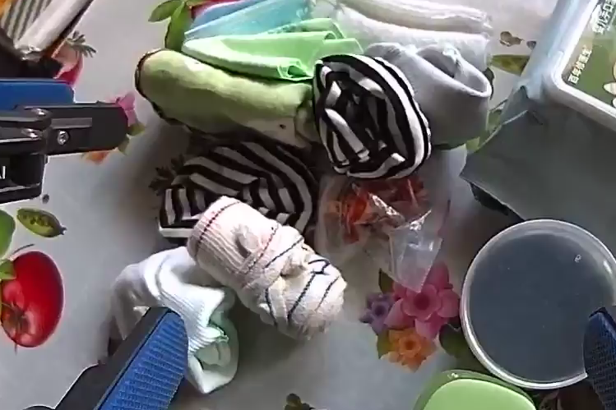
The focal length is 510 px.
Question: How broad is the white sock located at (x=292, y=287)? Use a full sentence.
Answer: To fit around the white sock located at (x=292, y=287), the fingers should spread 1.7 inches.

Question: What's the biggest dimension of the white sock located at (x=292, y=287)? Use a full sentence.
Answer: The overall length of the white sock located at (x=292, y=287) works out to 3.2 inches.

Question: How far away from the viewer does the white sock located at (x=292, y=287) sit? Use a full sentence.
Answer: The white sock located at (x=292, y=287) has a depth from the camera of 8.9 inches.

